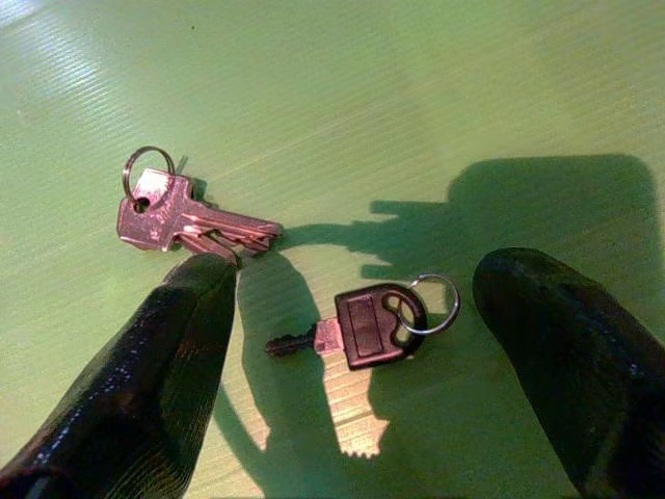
| the black key at pixel (x=358, y=327) observed depth | 10.5 cm |
| camera range to pixel (x=352, y=55) | 13.0 cm |
| pixel (x=188, y=454) vs pixel (x=14, y=173) nearer camera | Pixel (x=188, y=454) |
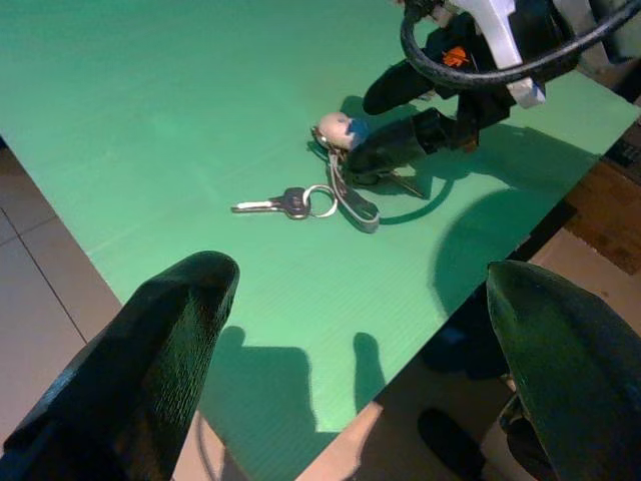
| the keys at pixel (x=321, y=194) observed depth | 27.8 cm |
| camera range to pixel (x=507, y=235) | 28.5 cm |
| pixel (x=504, y=29) vs pixel (x=57, y=63) nearer camera | Pixel (x=504, y=29) |
